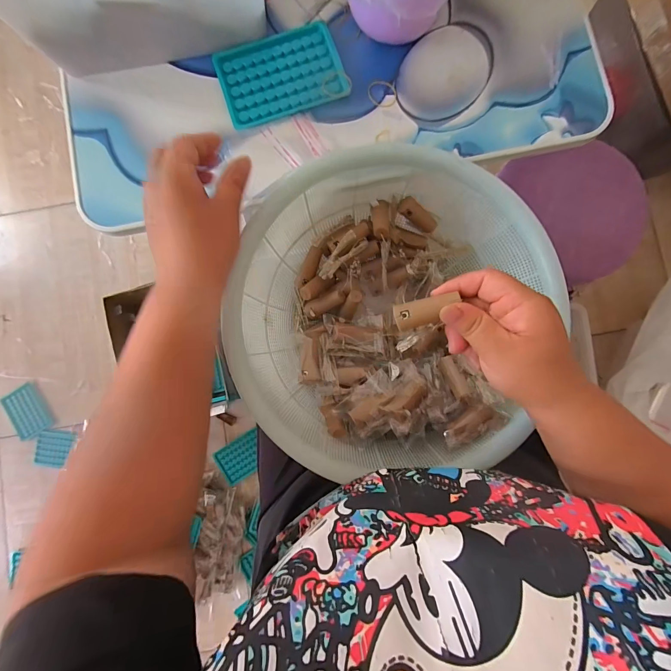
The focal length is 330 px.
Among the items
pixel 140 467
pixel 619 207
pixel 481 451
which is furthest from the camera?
pixel 619 207

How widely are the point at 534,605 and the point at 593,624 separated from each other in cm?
2.5

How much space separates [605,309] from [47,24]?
3.973ft

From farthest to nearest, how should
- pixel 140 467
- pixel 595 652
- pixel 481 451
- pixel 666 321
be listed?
1. pixel 666 321
2. pixel 481 451
3. pixel 140 467
4. pixel 595 652

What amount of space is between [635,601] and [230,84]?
1.732 feet

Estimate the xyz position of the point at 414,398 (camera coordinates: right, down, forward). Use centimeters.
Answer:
(8.0, 6.3, 33.3)

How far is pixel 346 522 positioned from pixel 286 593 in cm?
5.6

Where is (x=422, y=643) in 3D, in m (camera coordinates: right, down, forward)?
(0.045, 0.160, 0.171)

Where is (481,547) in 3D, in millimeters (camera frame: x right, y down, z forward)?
(87, 125, 196)

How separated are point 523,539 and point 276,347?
11.07 inches

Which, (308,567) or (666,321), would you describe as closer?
(308,567)

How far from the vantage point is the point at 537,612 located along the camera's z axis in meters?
0.168

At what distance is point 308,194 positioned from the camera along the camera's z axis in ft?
1.124

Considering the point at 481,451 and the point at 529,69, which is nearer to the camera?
the point at 481,451

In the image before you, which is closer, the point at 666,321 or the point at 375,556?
the point at 375,556

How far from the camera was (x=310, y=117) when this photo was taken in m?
0.369

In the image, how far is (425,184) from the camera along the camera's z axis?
37.2 cm

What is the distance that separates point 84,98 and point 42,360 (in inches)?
32.51

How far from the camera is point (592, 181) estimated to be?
0.623 m

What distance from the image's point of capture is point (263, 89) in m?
0.370

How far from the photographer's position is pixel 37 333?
0.913 meters

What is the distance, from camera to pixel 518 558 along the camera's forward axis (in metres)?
0.186

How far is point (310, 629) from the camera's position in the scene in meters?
0.174
